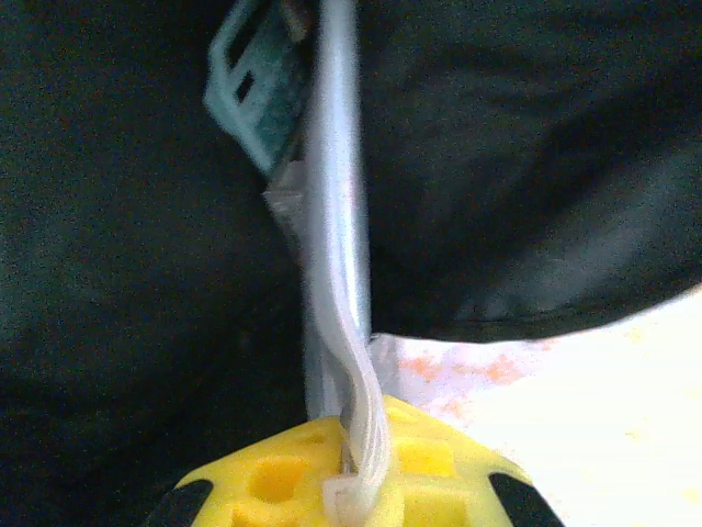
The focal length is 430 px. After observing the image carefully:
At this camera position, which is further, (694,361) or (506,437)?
(506,437)

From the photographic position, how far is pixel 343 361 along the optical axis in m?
0.07

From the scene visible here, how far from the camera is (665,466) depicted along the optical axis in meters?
0.56

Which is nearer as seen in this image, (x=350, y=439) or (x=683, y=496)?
(x=350, y=439)

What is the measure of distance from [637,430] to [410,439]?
0.66 meters

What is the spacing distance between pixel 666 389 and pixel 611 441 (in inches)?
4.06

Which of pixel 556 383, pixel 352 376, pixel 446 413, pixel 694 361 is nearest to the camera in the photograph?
pixel 352 376

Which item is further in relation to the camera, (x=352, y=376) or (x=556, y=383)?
(x=556, y=383)

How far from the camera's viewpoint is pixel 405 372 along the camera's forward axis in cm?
73.3

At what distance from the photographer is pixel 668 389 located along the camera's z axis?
1.821 feet

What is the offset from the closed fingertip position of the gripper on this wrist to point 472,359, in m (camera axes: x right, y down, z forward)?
(0.198, 0.115, 0.586)

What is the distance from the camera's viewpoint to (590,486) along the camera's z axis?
610mm

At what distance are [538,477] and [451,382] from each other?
0.604 feet

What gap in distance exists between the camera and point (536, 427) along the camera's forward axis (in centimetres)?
64.3

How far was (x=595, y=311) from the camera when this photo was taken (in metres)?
0.16

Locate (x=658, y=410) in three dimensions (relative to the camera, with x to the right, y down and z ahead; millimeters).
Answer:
(412, 191, 563)

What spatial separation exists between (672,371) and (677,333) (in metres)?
0.05

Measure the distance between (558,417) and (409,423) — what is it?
25.69 inches

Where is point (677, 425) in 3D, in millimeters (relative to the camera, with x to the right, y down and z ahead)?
(430, 208, 554)

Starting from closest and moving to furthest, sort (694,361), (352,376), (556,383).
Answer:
(352,376), (694,361), (556,383)

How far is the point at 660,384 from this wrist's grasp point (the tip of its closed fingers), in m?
0.63

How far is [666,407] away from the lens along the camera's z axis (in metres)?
0.56

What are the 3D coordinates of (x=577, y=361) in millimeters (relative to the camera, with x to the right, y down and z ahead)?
(328, 137, 606)

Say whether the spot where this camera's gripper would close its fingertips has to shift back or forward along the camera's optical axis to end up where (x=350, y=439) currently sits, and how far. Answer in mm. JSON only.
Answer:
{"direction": "back", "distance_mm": 22}

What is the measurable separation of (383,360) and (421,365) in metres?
0.10

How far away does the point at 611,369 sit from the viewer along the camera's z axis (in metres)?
0.58
